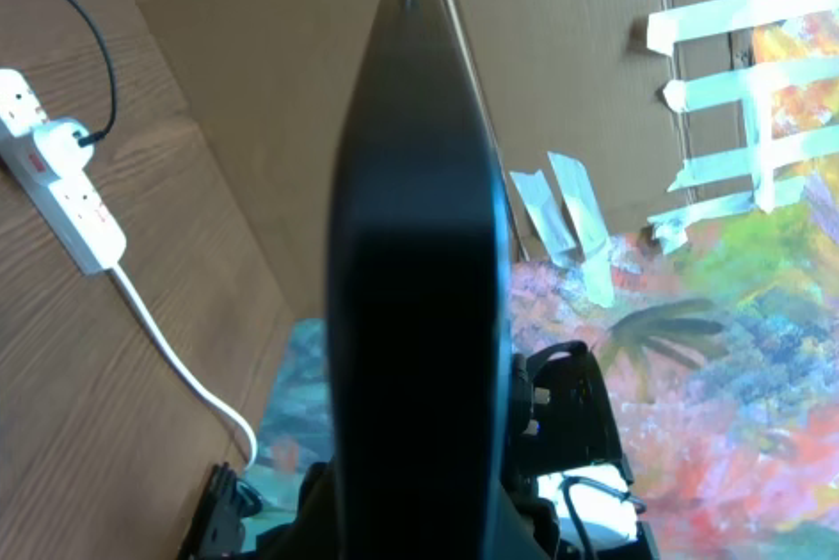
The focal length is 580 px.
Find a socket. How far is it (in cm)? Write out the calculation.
Pixel: (41, 153)
Edges: (23, 186), (79, 145)
Size in pixels = √((79 - 23)² + (186 - 145)²) = 69 px
Actual size ≈ 6.4 cm
Distance = focal length · actual size / size in pixels = 580 · 6.4 / 69 = 53.8 cm
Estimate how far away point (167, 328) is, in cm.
69.8
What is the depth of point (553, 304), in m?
1.093
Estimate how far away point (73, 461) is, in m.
0.508
